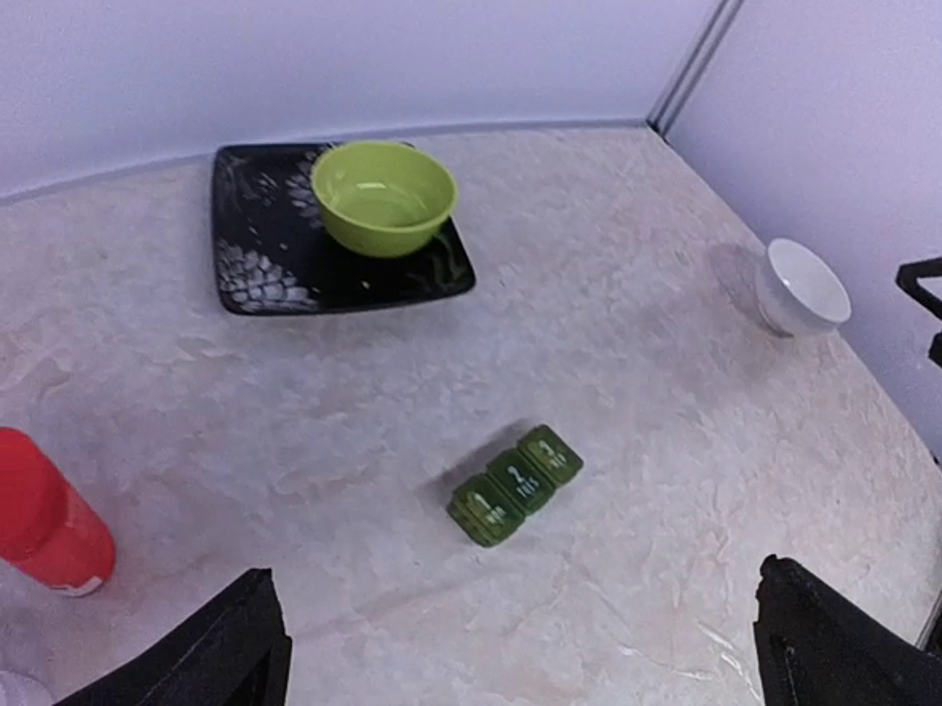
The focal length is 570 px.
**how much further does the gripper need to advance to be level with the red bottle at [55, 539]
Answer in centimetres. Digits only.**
5.3

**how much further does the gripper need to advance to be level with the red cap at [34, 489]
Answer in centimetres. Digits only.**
5.4

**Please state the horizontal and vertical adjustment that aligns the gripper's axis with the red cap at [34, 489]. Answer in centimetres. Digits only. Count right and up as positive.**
-19.1, -4.3

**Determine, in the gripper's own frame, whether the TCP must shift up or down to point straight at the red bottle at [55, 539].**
down

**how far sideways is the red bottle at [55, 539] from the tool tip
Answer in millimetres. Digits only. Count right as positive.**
-196

